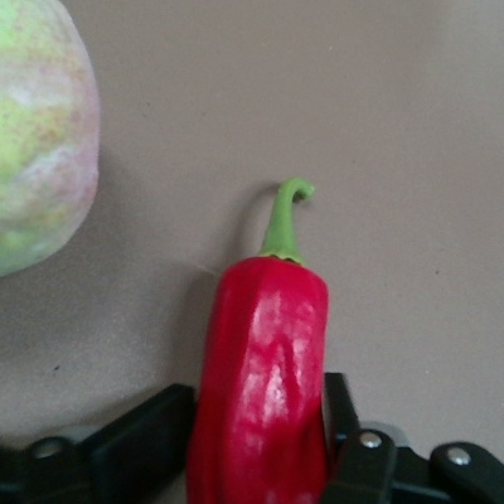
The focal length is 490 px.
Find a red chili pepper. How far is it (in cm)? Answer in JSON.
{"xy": [258, 447], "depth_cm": 12.5}
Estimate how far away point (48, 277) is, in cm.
14.1
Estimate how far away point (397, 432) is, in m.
0.17
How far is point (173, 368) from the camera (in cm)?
15.1
